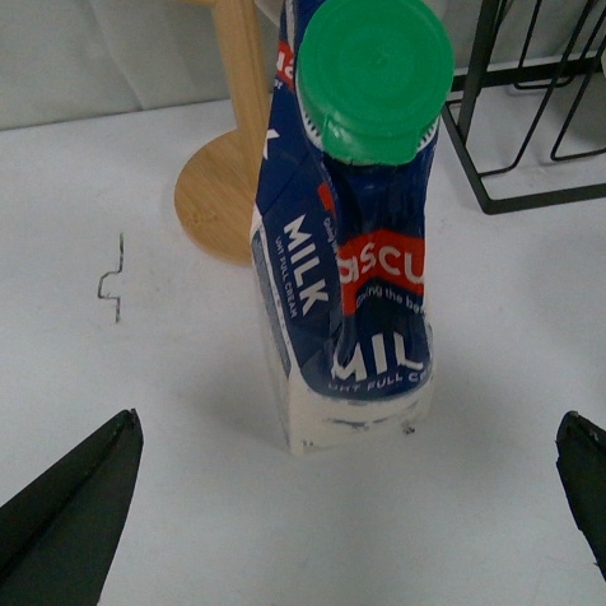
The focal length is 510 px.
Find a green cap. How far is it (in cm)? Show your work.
Location: (373, 59)
Endpoints: (297, 80), (451, 80)
Apparent size = 451 - 297 = 154 px
Real size: about 2.8 cm
Depth = focal length * real size / apparent size = 510 * 2.8 / 154 = 9.3 cm
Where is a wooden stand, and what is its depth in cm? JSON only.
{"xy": [214, 192], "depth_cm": 33.9}
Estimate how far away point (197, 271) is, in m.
0.32
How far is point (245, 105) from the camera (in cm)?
27.4
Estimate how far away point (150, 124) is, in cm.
40.5
